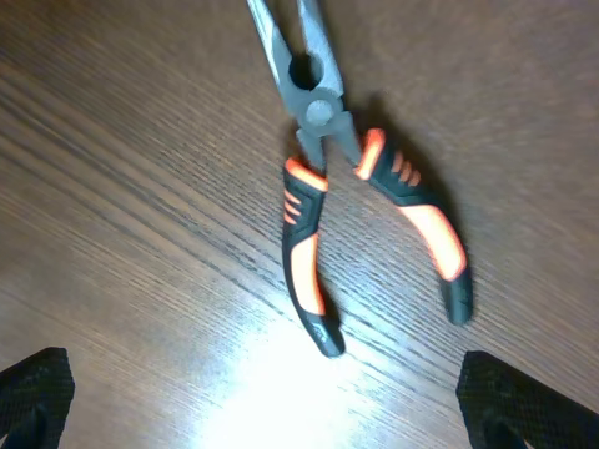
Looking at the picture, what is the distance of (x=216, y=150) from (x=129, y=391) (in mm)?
147

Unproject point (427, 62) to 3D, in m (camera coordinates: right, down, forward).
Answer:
(0.046, -0.058, 0.150)

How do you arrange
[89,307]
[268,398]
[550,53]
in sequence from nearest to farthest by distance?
[550,53], [89,307], [268,398]

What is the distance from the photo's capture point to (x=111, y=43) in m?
0.146

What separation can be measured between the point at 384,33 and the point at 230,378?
0.578 ft

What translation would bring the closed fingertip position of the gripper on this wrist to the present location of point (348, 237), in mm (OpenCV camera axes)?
(29, -29, 83)

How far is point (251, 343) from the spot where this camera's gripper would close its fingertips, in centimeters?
11.1

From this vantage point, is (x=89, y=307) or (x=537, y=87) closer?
(x=537, y=87)

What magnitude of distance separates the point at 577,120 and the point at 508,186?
0.106ft

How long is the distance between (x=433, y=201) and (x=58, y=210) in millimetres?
160

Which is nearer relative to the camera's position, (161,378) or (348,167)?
(348,167)

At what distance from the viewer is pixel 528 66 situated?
5.92 inches

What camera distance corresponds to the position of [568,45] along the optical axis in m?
0.148

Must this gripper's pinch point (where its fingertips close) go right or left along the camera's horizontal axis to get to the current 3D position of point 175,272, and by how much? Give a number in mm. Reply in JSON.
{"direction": "left", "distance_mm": 50}

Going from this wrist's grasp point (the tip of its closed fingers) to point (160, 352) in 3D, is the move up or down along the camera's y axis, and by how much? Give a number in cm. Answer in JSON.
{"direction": "down", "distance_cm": 3.2}

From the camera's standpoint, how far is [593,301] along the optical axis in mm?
189

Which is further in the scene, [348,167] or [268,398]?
[268,398]

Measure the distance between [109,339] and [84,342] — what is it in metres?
0.014

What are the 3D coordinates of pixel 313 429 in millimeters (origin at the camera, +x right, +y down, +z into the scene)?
(8, 113, 225)

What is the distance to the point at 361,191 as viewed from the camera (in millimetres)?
169

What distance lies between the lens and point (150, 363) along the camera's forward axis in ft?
0.683

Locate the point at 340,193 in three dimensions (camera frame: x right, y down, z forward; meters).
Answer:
(0.016, -0.013, 0.170)

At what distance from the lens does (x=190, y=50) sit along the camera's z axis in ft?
0.484

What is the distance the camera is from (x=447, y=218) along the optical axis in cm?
17.4

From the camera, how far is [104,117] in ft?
0.517

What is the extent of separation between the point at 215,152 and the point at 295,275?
0.060 m

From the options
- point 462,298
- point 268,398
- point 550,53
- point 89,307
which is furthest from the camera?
point 268,398
